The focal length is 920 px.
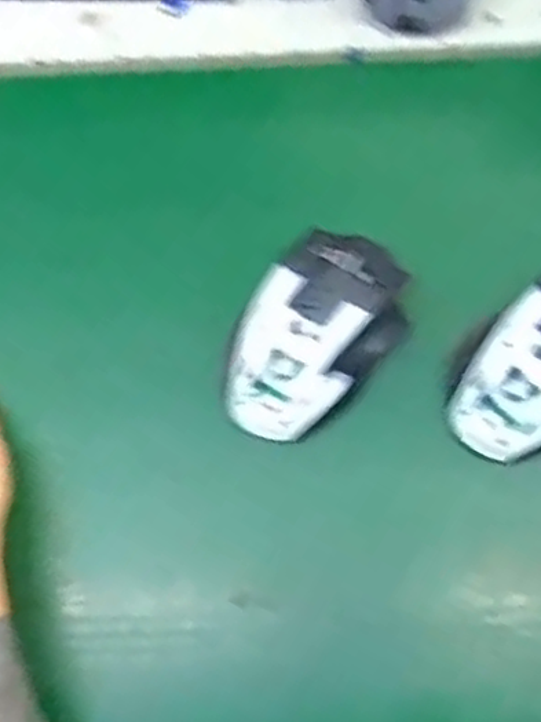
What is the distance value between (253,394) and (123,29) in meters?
0.26

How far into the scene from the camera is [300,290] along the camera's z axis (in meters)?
0.47

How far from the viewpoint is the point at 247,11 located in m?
0.57

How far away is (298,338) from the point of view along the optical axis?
46.4 cm

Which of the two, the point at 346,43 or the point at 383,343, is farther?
the point at 346,43

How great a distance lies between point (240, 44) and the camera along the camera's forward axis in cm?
58.2

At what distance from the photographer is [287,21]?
568 millimetres

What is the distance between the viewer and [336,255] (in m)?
0.49

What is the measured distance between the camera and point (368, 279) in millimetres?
484

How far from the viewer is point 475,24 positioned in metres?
0.55

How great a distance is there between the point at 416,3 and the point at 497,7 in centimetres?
5.2

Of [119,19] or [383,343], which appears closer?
[383,343]

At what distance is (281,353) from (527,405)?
0.412 ft

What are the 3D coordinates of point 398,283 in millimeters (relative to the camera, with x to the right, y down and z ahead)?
(69, -41, 492)

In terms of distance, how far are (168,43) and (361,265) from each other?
0.681ft

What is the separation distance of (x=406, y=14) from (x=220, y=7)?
11.2cm

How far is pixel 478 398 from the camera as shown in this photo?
45.7cm

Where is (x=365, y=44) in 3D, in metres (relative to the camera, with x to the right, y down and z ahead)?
(0.057, -0.186, 0.558)

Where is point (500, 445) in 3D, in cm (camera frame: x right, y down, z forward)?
(11.6, 4.3, 45.5)

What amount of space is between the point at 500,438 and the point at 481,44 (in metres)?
0.25
